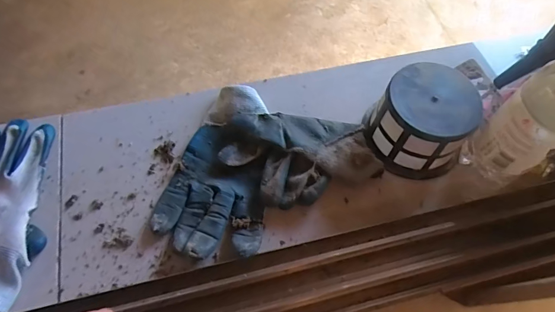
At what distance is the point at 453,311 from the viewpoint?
1.209 meters

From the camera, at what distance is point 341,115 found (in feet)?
1.474

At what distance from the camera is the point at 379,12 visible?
1.947m

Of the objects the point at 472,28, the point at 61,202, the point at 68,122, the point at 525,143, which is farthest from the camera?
the point at 472,28

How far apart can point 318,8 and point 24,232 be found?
6.143 ft

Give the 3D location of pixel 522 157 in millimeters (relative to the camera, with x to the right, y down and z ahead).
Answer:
(218, 1, 334)

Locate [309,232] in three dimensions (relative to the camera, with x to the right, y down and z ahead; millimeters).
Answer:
(31, 76, 371)

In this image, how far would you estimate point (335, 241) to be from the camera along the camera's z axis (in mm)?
352

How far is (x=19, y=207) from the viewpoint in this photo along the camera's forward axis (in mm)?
356

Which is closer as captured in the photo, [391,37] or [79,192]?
[79,192]

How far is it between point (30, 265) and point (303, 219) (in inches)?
10.03

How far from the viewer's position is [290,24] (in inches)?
73.91

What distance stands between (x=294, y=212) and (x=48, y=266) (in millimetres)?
234

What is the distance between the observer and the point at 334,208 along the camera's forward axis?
1.259 feet

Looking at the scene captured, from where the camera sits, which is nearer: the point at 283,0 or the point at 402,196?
the point at 402,196

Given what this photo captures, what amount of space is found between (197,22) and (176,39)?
16.3cm

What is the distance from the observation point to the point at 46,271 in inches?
13.35

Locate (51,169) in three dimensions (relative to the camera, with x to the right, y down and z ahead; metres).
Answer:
(-0.232, 0.014, 0.386)

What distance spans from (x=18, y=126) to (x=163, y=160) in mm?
160

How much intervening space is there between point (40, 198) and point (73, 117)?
100 mm

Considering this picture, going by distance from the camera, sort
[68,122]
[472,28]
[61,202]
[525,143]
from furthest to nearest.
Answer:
[472,28] > [68,122] > [61,202] > [525,143]

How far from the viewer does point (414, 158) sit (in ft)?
1.269

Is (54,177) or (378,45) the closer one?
(54,177)
